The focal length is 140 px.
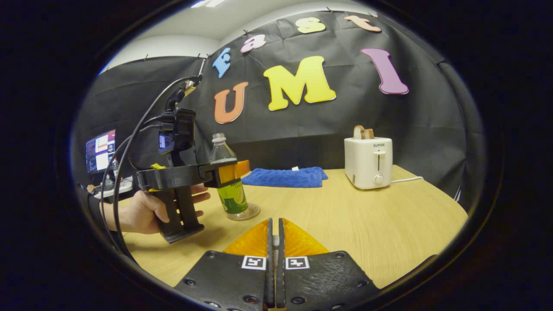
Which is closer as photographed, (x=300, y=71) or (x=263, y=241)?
(x=263, y=241)

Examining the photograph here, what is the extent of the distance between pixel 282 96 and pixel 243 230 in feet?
2.246

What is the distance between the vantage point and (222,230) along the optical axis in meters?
0.231

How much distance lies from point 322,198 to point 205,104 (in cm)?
112.9

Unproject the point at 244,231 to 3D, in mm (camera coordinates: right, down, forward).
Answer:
(-65, 162, 232)

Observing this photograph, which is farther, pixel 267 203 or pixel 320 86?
pixel 320 86

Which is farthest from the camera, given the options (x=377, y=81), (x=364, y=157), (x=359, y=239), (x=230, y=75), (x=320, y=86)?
(x=230, y=75)

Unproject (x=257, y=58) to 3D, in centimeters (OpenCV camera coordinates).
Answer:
(-13.9, -76.7, 69.1)

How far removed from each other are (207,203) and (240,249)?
1.179 ft

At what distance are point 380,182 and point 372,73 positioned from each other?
20.59 inches

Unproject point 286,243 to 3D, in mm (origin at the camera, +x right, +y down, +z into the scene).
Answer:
(7, 75, 89)

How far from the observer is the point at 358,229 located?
189 millimetres

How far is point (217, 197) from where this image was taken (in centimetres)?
41.8

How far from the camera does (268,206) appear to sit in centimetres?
34.2

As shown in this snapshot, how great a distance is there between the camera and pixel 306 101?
1.966ft

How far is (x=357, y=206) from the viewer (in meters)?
0.272

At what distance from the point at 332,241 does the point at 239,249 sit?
172 millimetres

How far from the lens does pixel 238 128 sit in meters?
0.806

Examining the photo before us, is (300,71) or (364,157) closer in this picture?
(364,157)

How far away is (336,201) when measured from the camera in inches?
12.67

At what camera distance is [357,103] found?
0.477 metres

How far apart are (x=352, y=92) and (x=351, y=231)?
0.589m

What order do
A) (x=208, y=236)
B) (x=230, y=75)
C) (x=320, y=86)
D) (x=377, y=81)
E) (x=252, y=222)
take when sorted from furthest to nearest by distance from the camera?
(x=230, y=75) > (x=320, y=86) > (x=377, y=81) > (x=252, y=222) > (x=208, y=236)
